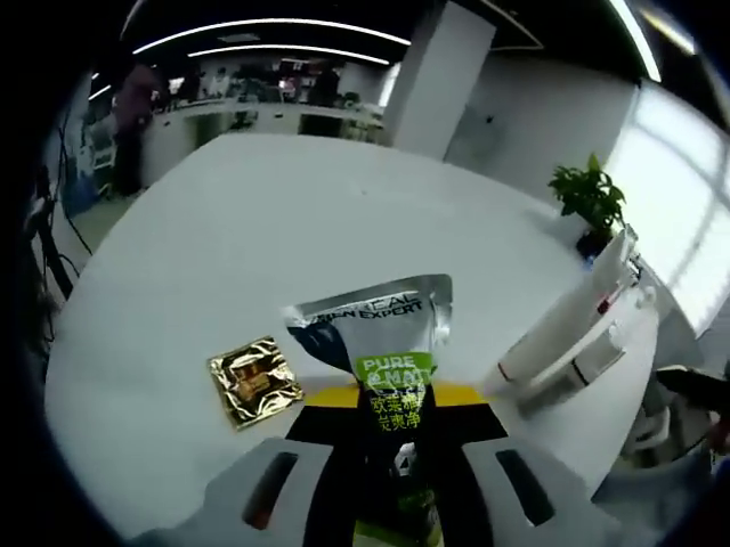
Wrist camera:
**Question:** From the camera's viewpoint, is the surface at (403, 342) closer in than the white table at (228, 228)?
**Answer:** yes

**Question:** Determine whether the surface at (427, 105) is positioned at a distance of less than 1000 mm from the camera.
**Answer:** no

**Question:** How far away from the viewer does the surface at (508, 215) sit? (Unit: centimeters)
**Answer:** 68.9 cm

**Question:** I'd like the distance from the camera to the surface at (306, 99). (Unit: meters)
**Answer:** 2.849 m

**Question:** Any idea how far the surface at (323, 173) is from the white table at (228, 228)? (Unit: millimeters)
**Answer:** 289 mm

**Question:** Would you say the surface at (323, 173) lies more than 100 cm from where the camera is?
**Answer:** no

